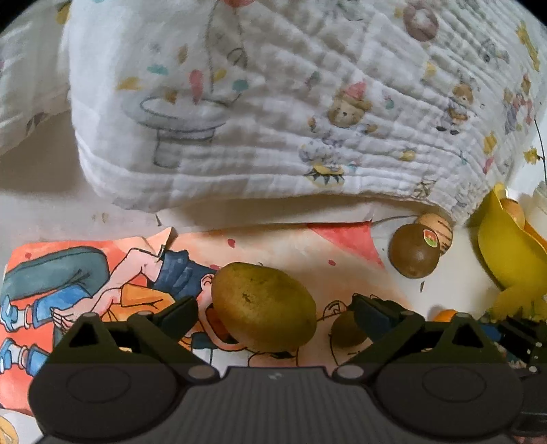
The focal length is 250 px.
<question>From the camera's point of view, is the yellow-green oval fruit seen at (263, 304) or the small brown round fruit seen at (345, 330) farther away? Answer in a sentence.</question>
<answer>Between the small brown round fruit seen at (345, 330) and the yellow-green oval fruit seen at (263, 304), the greater distance from the camera belongs to the small brown round fruit.</answer>
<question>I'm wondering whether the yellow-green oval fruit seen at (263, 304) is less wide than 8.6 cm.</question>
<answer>yes</answer>
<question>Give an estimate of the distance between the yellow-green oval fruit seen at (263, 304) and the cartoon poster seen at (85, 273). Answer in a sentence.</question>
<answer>distance from the yellow-green oval fruit seen at (263, 304) to the cartoon poster is roughly 14.5 cm</answer>
